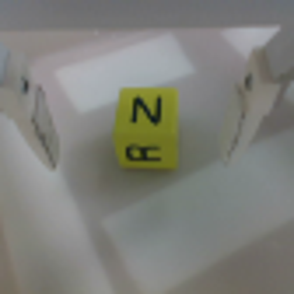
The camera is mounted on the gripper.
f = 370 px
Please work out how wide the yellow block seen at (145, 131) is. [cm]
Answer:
3.1 centimetres
